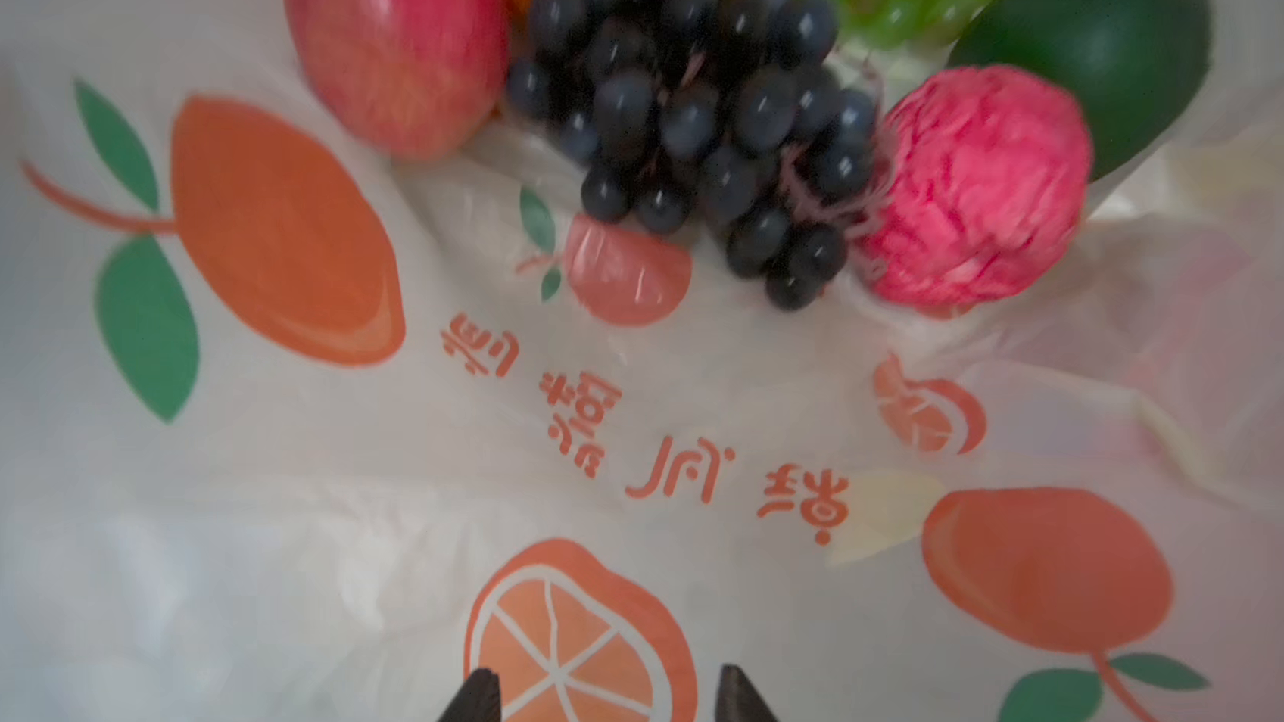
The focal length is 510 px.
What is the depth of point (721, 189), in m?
0.151
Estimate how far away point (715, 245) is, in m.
0.193
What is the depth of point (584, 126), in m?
0.162
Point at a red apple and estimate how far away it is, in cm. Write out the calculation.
Position in the image: (396, 4)
Opposite edges: (293, 38), (507, 38)
Apparent size = 507 - 293 = 214 px
Real size ≈ 6.1 cm
Distance = focal length × real size / apparent size = 510 × 6.1 / 214 = 14.5 cm
